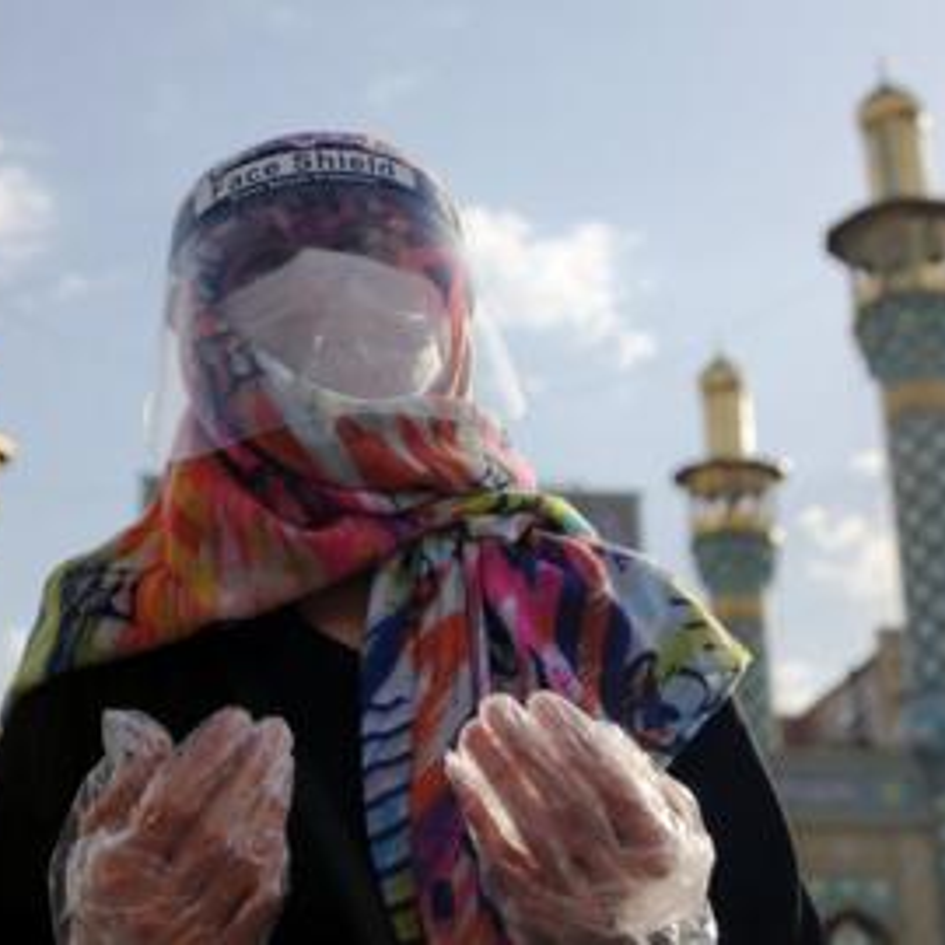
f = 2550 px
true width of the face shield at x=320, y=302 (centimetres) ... 19.7
